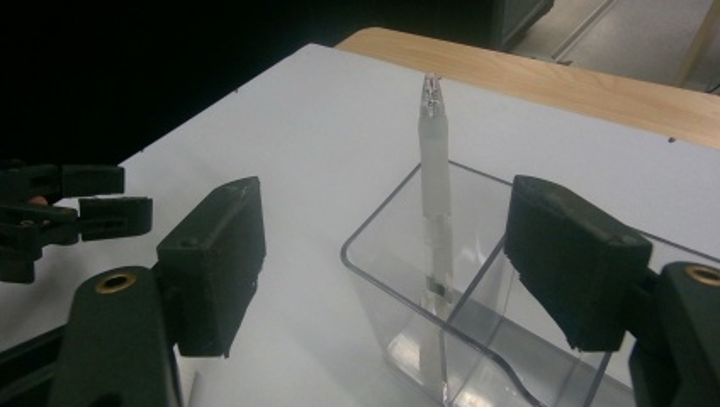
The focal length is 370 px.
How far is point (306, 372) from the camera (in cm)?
20.4
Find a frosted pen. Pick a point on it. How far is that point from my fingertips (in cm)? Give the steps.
Where the fingertips would meet: at (388, 224), depth ≈ 11.2 cm
Frosted pen: at (433, 119), depth ≈ 13.9 cm
Forward = object depth - fingertip depth = 13.9 - 11.2 = 2.7 cm
Right of the fingertips ≈ 1.9 cm
Down from the fingertips ≈ -3.8 cm
Total distance = sqrt(forward^2 + right^2 + down^2) = sqrt(2.7^2 + 1.9^2 + (-3.8)^2) = 5.0 cm
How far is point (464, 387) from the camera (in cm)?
13.7
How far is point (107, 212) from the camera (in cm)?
22.3
